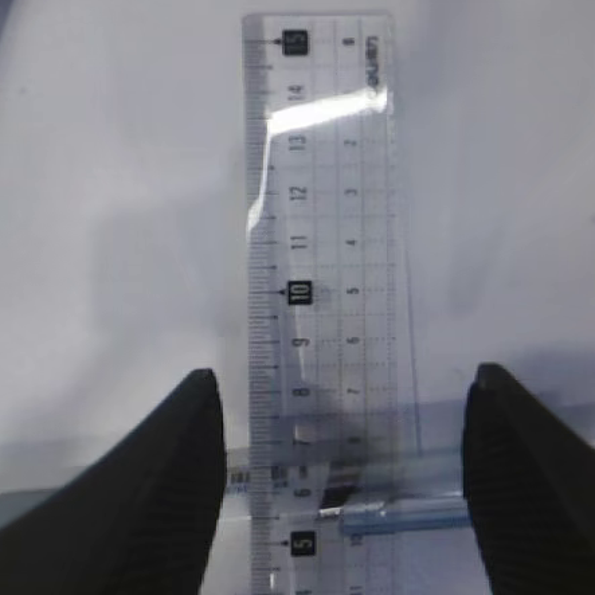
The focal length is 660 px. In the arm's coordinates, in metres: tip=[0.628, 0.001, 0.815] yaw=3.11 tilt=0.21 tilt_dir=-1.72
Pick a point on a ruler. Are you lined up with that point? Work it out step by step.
Ruler: pixel (320, 288)
Going straight down, the gripper lands at: (336, 351)
Error right in the image ≈ -0.003 m
Error up in the image ≈ 0.013 m
Image right, in the arm's axes = (cos(yaw), sin(yaw)) = (cos(3.11), sin(3.11)) = (-1.000, 0.032)
Image up, in the arm's axes = (-sin(yaw), cos(yaw)) = (-0.032, -1.000)
Move = error right * image right + error up * image up = -0.003 * (-1.000, 0.032) + 0.013 * (-0.032, -1.000) = (0.003, -0.013) m
New position = tip + move = (0.628, 0.001) + (0.003, -0.013) = (0.631, -0.012) m
Distance to move = sqrt(0.003^2 + (-0.013)^2) = 0.013 m
Lined up (within 0.02 m)? 0.013 < 0.02, so yes
